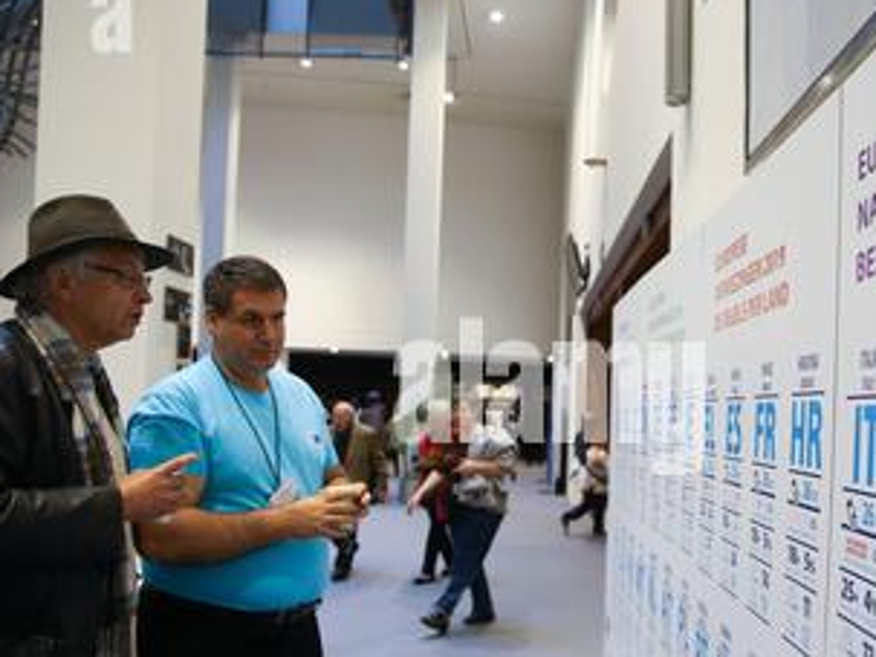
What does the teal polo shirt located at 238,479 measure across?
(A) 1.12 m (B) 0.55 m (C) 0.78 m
B
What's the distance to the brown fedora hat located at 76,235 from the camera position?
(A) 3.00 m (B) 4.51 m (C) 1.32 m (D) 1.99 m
D
